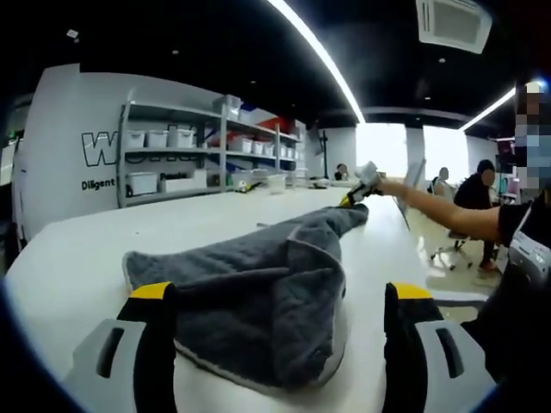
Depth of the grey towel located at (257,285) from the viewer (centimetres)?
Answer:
About 18.3 cm
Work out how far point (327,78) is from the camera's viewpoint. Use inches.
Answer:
About 113.4 in
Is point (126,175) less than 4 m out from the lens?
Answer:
Yes
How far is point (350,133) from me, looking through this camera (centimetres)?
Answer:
About 549.3 cm
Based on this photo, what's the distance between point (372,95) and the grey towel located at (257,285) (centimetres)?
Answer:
About 491.6 cm
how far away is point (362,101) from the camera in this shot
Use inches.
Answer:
About 155.5 in
